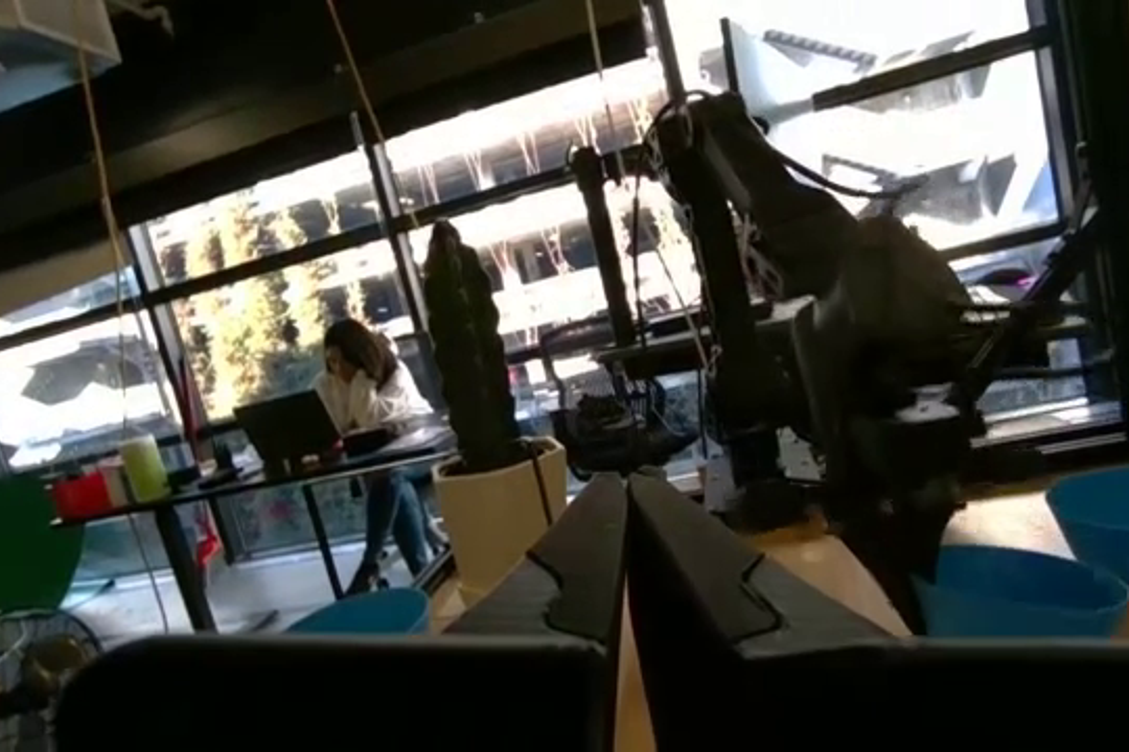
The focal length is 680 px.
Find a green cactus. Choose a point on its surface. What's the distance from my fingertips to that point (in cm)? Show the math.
Where the fingertips would meet: at (627, 501), depth ≈ 11.0 cm
Green cactus: at (458, 293), depth ≈ 61.6 cm
Ahead = object depth − fingertip depth = 61.6 − 11.0 = 50.6 cm
Right of the fingertips ≈ -10.6 cm
Down from the fingertips ≈ -10.0 cm
Straight-line distance = √(ahead² + right² + down²) = √(50.6² + (-10.6)² + (-10.0)²) = 52.7 cm
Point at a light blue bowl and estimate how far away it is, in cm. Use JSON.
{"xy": [1123, 539], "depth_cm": 44.2}
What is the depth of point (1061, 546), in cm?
52.4
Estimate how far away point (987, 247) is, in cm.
299.3
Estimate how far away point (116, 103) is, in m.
3.209
